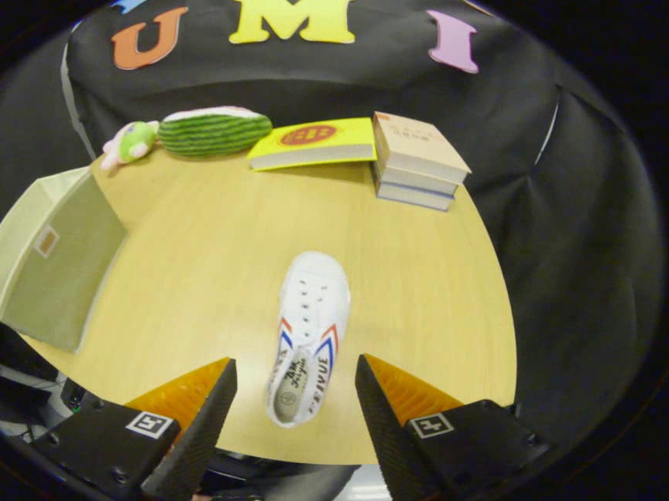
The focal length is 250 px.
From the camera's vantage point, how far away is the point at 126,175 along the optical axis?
47.0 cm

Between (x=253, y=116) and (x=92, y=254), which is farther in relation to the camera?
(x=253, y=116)

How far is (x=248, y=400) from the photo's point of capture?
8.67 inches

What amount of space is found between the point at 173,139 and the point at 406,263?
61.1 centimetres

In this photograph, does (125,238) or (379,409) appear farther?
(125,238)

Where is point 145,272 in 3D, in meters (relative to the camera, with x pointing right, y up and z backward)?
(-0.288, -0.036, -0.304)

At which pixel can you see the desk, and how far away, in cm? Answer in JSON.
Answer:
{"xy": [197, 244], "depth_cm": 36.1}

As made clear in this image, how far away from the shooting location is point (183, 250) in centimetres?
34.7

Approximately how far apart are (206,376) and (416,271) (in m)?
0.362

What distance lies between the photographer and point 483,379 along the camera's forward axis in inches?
11.11

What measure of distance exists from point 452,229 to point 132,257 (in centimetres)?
62.2

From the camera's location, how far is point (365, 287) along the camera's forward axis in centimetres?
36.2

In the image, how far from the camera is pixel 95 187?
0.745ft

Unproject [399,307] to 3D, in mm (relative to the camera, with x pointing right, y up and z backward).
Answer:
(98, -94, -350)

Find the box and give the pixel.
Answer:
[50, 260]

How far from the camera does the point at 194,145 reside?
1.551 feet

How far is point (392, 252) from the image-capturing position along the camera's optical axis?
42.1 centimetres

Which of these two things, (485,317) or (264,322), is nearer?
(264,322)

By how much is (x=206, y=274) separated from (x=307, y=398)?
0.243 metres
